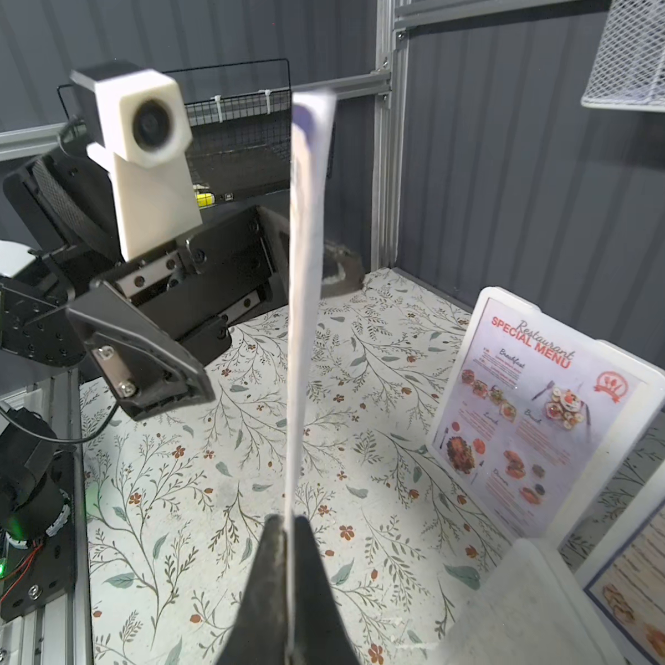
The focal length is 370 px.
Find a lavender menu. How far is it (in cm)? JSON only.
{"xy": [530, 414], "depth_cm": 36.0}
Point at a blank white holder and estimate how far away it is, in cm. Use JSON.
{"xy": [518, 604], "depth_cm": 20.5}
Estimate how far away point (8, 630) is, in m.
0.374
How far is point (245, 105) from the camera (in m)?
0.617
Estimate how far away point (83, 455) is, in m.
0.545
